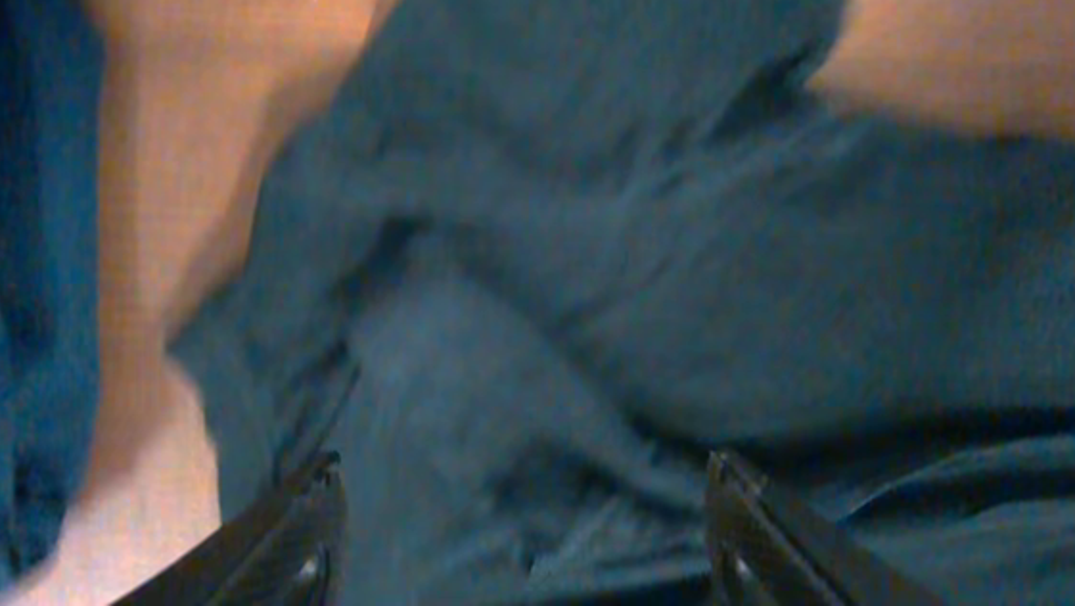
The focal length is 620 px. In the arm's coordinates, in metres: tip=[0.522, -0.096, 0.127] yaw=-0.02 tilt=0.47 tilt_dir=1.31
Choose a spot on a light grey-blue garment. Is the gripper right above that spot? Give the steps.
Light grey-blue garment: at (612, 267)
Where the gripper would land: (482, 356)
Offset right in the image ≈ 0.046 m
Offset up in the image ≈ 0.033 m
Image right, in the arm's axes = (cos(yaw), sin(yaw)) = (cos(-0.02), sin(-0.02)) = (1.000, -0.020)
Image up, in the arm's axes = (-sin(yaw), cos(yaw)) = (0.020, 1.000)
Move = offset right · image right + offset up · image up = 0.046 · (1.000, -0.020) + 0.033 · (0.020, 1.000) = (0.047, 0.032) m
New position = tip + move = (0.522, -0.096) + (0.047, 0.032) = (0.569, -0.064) m
Length of the move = √(0.047² + 0.032²) = 0.057 m
Lined up (within 0.02 m)? 0.057 ≥ 0.02, so no
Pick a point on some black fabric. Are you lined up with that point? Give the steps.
Black fabric: at (6, 43)
Where the gripper would land: (482, 356)
Offset right in the image ≈ -0.144 m
Offset up in the image ≈ 0.096 m
Image right, in the arm's axes = (cos(yaw), sin(yaw)) = (cos(-0.02), sin(-0.02)) = (1.000, -0.020)
Image up, in the arm's axes = (-sin(yaw), cos(yaw)) = (0.020, 1.000)
Move = offset right · image right + offset up · image up = -0.144 · (1.000, -0.020) + 0.096 · (0.020, 1.000) = (-0.142, 0.099) m
New position = tip + move = (0.522, -0.096) + (-0.142, 0.099) = (0.380, 0.003) m
Length of the move = √((-0.142)² + 0.099²) = 0.173 m
Lined up (within 0.02 m)? 0.173 ≥ 0.02, so no
